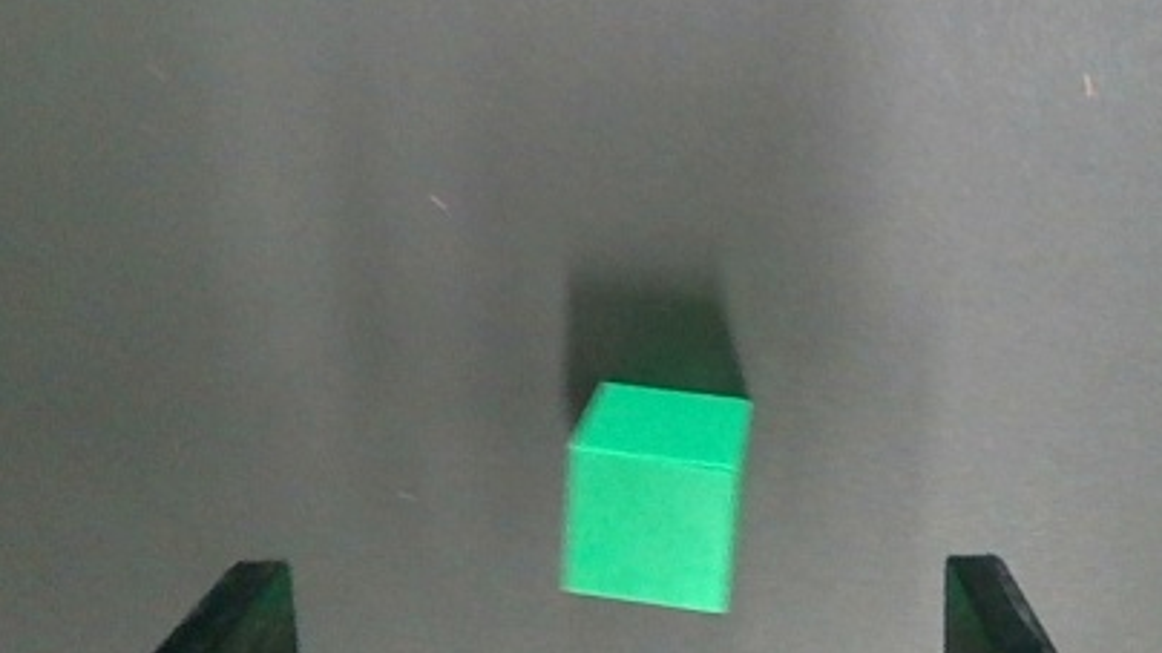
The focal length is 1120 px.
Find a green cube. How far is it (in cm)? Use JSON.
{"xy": [657, 455], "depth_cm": 22.7}
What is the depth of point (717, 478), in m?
0.226
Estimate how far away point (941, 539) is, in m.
0.258
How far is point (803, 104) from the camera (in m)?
0.238
